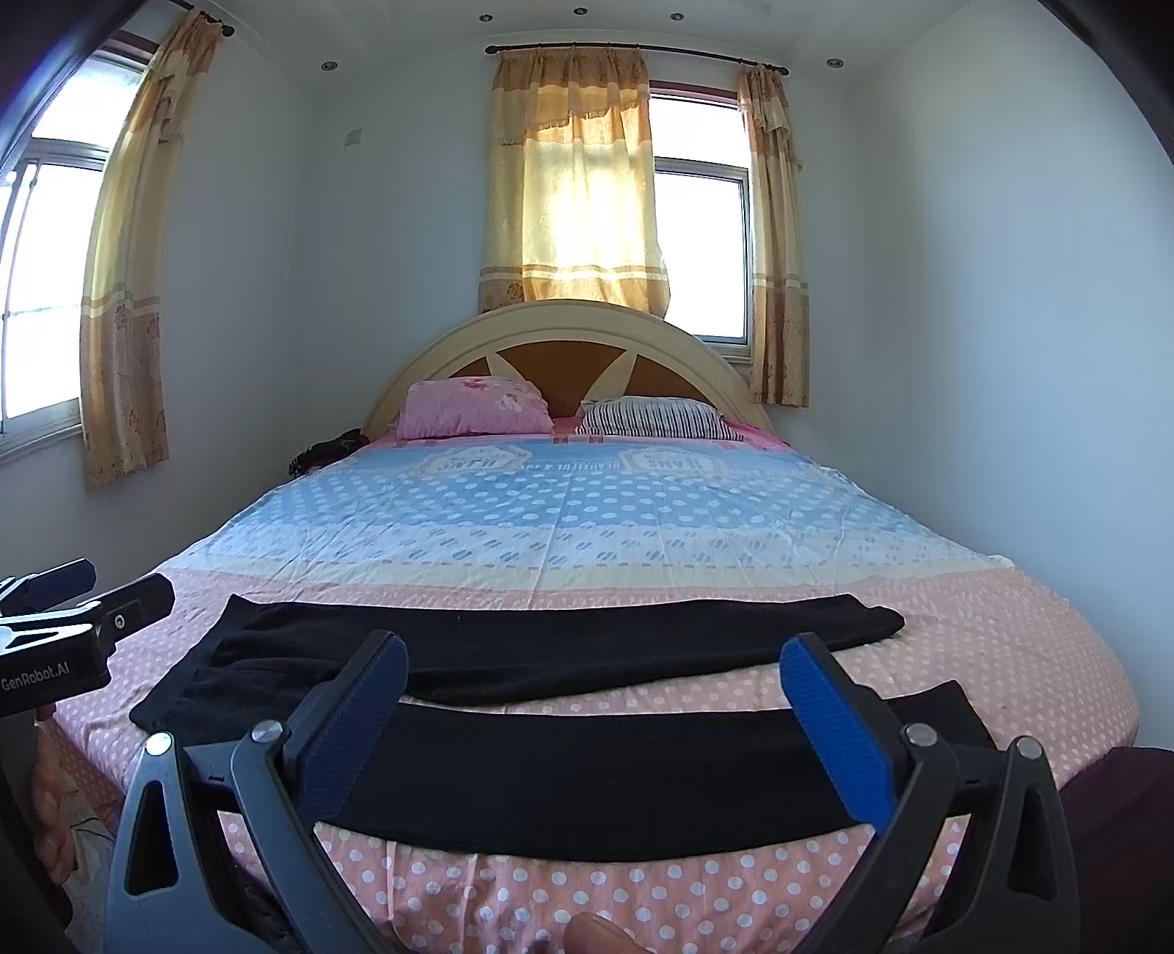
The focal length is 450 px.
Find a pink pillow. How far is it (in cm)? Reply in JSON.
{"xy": [454, 405], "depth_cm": 158.9}
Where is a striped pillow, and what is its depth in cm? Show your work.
Pixel: (617, 415)
Edges: (583, 414), (722, 419)
Span in the image = √((722 - 583)² + (419 - 414)²) = 139 px
Actual span ≈ 54.9 cm
Depth = focal length × actual span / span in the image = 450 × 54.9 / 139 = 177.7 cm
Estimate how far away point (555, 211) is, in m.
1.772
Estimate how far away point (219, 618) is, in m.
0.433
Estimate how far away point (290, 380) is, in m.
1.963
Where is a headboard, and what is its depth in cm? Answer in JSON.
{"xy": [577, 349], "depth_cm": 194.1}
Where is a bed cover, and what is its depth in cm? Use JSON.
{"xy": [560, 521], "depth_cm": 84.0}
